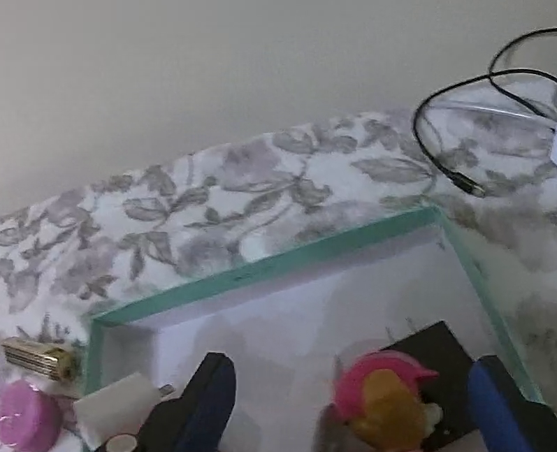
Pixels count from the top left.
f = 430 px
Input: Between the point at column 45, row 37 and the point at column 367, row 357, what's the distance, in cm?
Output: I get 41.1 cm.
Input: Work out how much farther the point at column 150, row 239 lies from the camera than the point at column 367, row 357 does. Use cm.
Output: It's 17.9 cm farther away.
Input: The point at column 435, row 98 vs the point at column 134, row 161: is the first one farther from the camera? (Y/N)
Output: N.
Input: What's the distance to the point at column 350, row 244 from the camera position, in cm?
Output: Around 24.6 cm.
